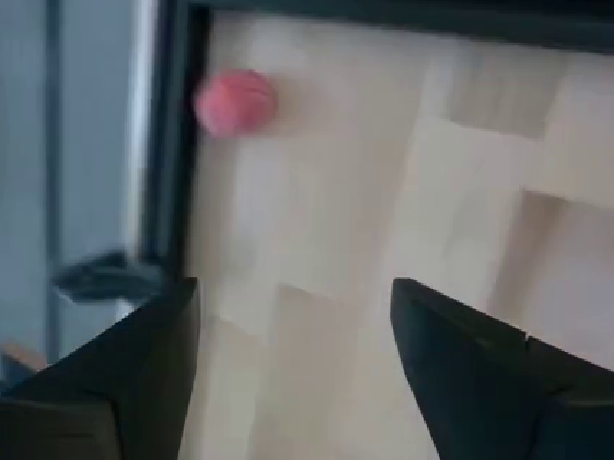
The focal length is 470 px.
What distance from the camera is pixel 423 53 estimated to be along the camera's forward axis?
180mm

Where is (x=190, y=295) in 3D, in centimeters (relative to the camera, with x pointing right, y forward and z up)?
(-2.4, 9.4, -1.3)

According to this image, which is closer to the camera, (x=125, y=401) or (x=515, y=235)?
(x=125, y=401)

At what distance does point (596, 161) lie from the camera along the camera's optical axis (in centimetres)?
16.7

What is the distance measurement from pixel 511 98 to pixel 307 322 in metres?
0.129

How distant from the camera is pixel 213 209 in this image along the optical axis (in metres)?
0.233

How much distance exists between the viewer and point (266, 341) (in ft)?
0.784

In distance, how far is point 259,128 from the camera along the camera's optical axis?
0.213 m

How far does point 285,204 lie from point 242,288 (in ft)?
0.167

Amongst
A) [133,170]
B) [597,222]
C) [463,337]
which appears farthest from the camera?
[133,170]

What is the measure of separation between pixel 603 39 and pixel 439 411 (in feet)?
0.396

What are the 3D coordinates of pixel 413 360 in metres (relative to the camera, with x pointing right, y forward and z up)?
(0.021, 0.098, -0.026)

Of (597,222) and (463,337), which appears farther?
(597,222)

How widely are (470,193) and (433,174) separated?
0.051ft

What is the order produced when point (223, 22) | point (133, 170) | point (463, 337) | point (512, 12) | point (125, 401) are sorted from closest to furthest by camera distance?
1. point (125, 401)
2. point (463, 337)
3. point (512, 12)
4. point (223, 22)
5. point (133, 170)

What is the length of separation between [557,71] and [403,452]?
171 mm

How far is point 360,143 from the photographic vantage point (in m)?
0.198

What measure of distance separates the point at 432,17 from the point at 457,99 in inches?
1.29

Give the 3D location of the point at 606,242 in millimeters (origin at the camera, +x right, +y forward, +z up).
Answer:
(103, 171, -4)

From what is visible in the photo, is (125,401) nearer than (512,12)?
Yes

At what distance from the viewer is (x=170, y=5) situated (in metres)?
0.201

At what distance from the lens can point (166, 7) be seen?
0.200 meters

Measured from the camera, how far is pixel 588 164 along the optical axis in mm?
168
